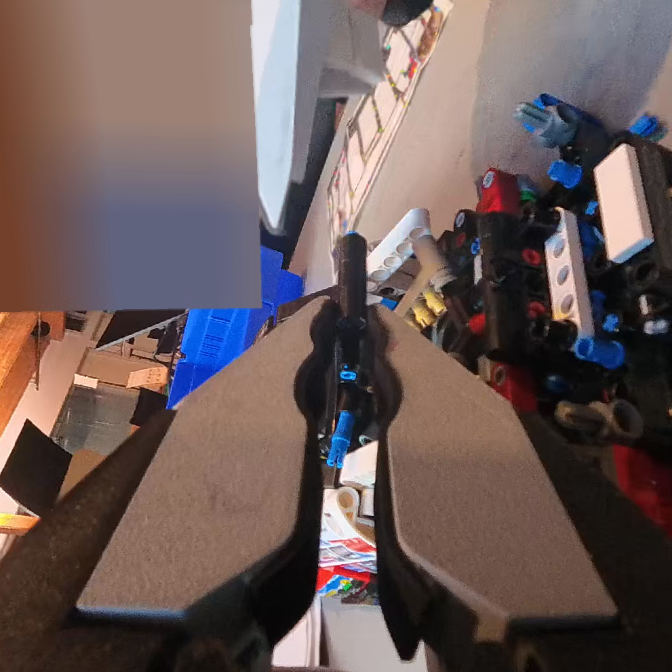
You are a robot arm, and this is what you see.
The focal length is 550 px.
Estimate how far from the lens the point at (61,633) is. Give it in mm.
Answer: 62 mm
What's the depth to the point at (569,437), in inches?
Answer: 4.2 in
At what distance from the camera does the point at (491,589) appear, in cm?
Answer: 6.5 cm
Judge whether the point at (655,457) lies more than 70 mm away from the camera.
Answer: yes
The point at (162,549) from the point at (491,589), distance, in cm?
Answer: 4.2 cm
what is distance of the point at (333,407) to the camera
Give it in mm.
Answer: 166 mm
